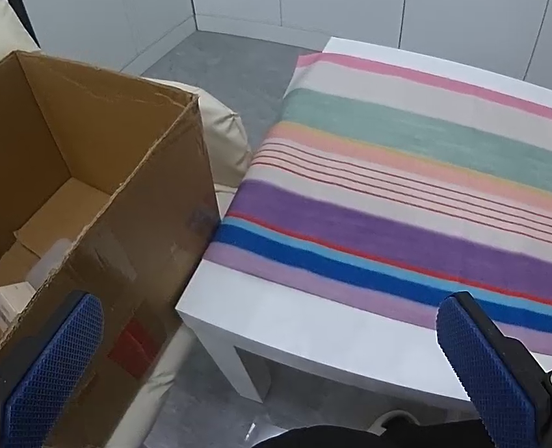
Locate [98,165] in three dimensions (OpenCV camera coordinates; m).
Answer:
(-0.224, -0.070, 0.465)

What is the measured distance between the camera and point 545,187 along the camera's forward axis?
0.430 meters

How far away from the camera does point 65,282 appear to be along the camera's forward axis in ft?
0.702

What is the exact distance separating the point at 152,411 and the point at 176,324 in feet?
0.333

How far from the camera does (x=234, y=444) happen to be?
68.4cm

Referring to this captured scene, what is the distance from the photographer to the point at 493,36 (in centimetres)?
105.9

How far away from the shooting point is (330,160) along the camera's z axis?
47.5cm

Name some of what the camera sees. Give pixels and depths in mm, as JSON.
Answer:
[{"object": "box", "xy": [25, 196], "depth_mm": 453}]

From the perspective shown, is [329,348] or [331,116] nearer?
[329,348]

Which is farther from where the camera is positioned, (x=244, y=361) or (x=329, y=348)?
(x=244, y=361)

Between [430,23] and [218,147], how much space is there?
104.9 cm

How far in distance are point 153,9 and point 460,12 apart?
1116 millimetres

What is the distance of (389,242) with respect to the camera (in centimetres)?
40.4

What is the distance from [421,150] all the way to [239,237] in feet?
0.832

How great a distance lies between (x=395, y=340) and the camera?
0.344m

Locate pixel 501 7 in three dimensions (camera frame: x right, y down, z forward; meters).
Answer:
(0.716, -0.653, 0.964)

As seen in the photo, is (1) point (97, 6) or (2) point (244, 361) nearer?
(2) point (244, 361)

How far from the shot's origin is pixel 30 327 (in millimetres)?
193
